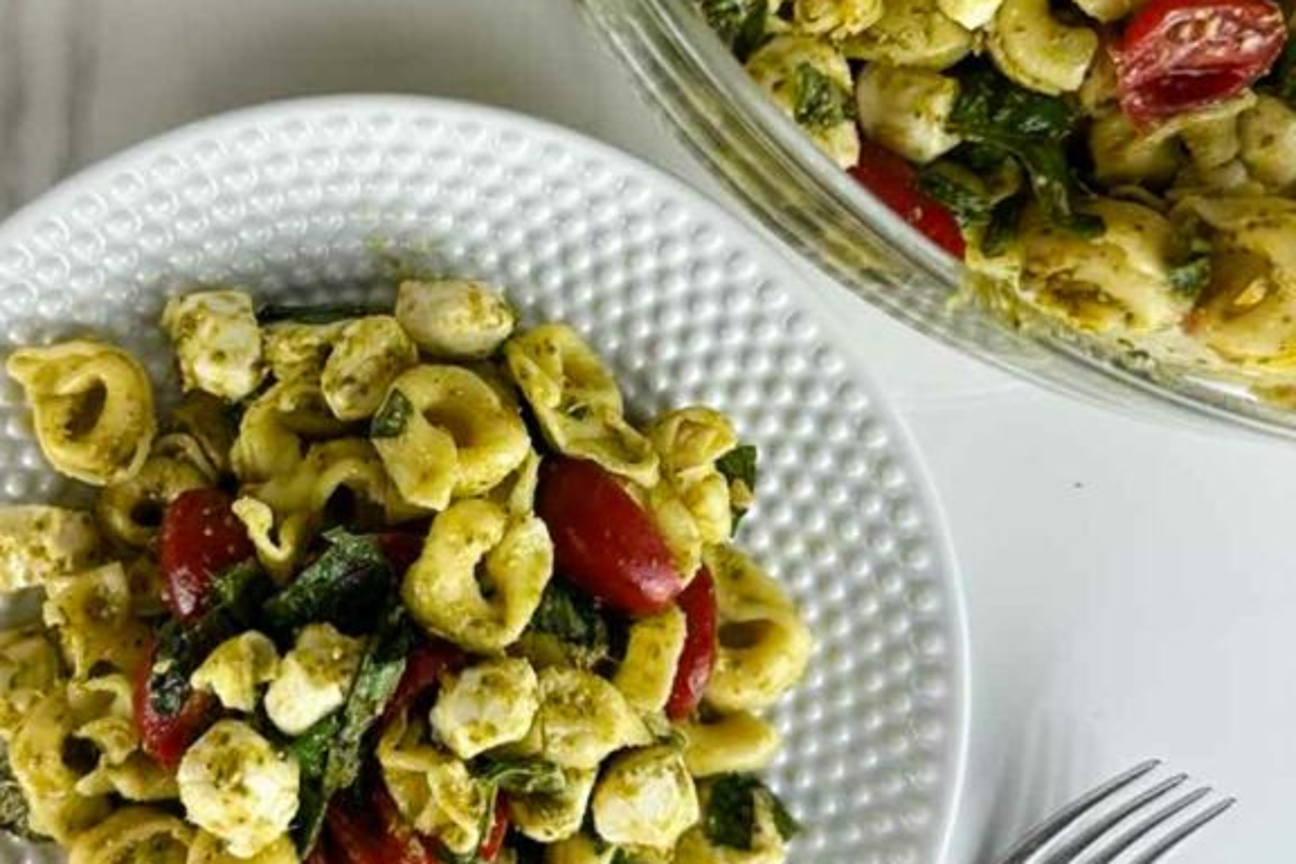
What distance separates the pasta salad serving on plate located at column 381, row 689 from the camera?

The pasta salad serving on plate located at column 381, row 689 sits about 22.8 inches away.

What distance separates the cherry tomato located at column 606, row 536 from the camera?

The cherry tomato located at column 606, row 536 sits about 23.0 inches away.

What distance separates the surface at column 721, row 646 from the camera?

The surface at column 721, row 646 sits about 24.2 inches away.

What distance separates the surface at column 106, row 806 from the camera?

The surface at column 106, row 806 sits about 23.4 inches away.

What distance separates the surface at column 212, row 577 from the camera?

The surface at column 212, row 577 sits about 22.8 inches away.

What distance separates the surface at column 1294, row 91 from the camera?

The surface at column 1294, row 91 sits about 21.2 inches away.

